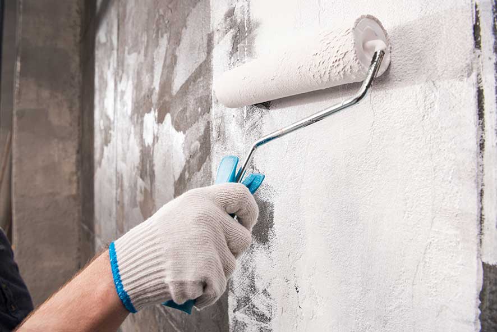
What's the distance from my viewpoint to the paint roller?
0.338 meters
Along the viewing direction, how far away is the blue glove cuff?
0.348 meters
depth of the knit work glove @ <185, 248>
0.346 meters
Tell me the actual length of the plastic handle grip.
0.154 meters
distance from camera to the plastic handle grip?
0.397 meters
